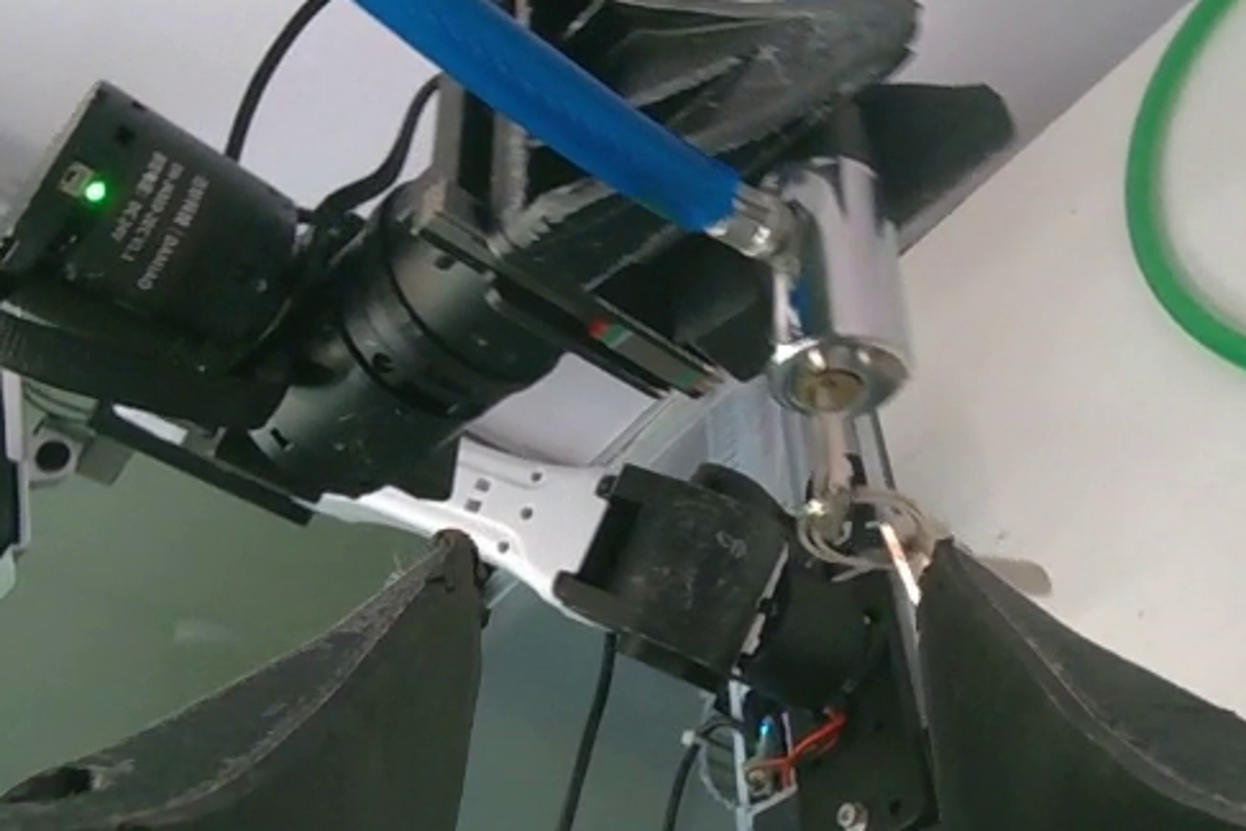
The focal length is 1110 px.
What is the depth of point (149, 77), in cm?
64.5
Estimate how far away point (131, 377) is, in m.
0.26
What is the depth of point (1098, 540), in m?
0.46
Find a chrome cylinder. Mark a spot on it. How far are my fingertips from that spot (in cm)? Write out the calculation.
Where the fingertips would meet: at (703, 566), depth ≈ 14.9 cm
Chrome cylinder: at (837, 369), depth ≈ 17.8 cm
Forward = object depth − fingertip depth = 17.8 − 14.9 = 2.9 cm
Right of the fingertips ≈ 2.1 cm
Down from the fingertips ≈ -2.8 cm
Total distance = √(forward² + right² + down²) = √(2.9² + 2.1² + (-2.8)²) = 4.5 cm
